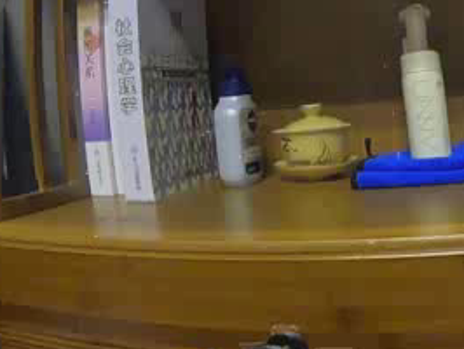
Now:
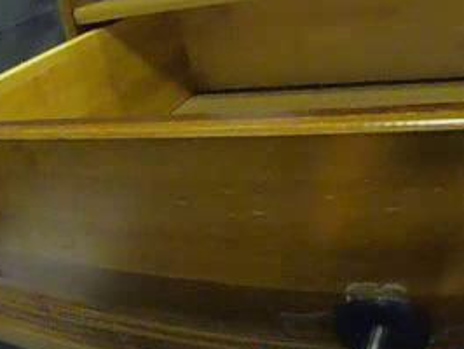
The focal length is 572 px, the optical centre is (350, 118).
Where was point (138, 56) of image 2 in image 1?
[36, 276]
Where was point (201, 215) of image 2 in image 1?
out of view
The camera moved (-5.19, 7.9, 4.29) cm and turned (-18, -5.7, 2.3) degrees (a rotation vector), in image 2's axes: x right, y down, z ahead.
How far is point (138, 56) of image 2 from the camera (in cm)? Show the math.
Same point in image 1: (36, 276)
Lens distortion: too large to triangulate
Depth: about 42.4 cm
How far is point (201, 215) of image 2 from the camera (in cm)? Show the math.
Same point in image 1: out of view, so can't triangulate
Depth: about 15.5 cm
